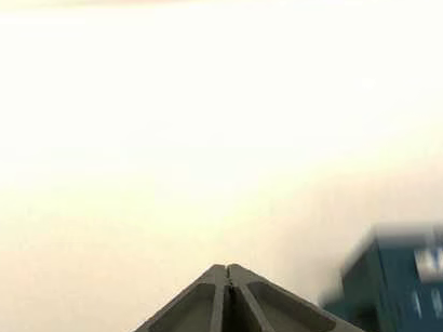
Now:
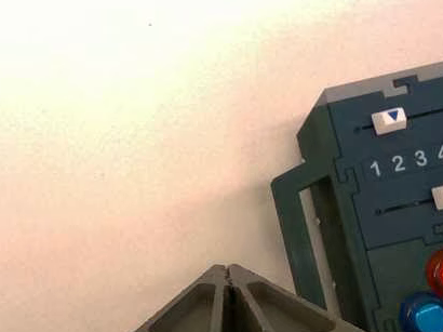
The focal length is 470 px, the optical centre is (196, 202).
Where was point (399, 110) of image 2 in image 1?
[440, 262]
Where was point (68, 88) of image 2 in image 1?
[148, 201]
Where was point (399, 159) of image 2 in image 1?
[439, 306]
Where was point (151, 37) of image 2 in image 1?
[225, 174]
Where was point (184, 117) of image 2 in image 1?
[243, 243]
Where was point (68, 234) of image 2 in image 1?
[120, 327]
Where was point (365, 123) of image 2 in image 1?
[410, 267]
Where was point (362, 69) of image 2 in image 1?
[402, 231]
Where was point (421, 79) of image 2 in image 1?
out of view
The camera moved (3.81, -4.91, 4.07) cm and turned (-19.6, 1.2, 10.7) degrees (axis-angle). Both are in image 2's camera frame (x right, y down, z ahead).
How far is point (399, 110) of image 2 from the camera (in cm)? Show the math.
Match in image 1: (440, 262)
Lens distortion: small
Corrected for the turn = (440, 262) rotated by (19.6, -1.2, -10.7) degrees = (427, 53)
Parallax in y = 53 - 110 = -57 px
Pixels from centre = 53 - 202 = -149 px
Depth = (focal length * move down - pixels from centre * move ahead) / parallax = (470 * (-4.91) - (-149) * 4.07) / (-57) = (-2307.7 - (-606.43)) / (-57) = -1701.27 / (-57) = 29.8 cm
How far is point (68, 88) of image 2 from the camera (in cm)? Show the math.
Match in image 1: (148, 201)
Lens distortion: small
Corrected for the turn = (148, 201) rotated by (19.6, -1.2, -10.7) degrees = (120, 45)
Parallax in x = 120 - 68 = 52 px
Pixels from centre = 120 - 196 = -76 px
Depth = (focal length * move right - pixels from centre * move ahead) / parallax = (470 * 3.81 - (-76) * 4.07) / 52 = (1790.7 - (-309.32)) / 52 = 2100.02 / 52 = 40.4 cm
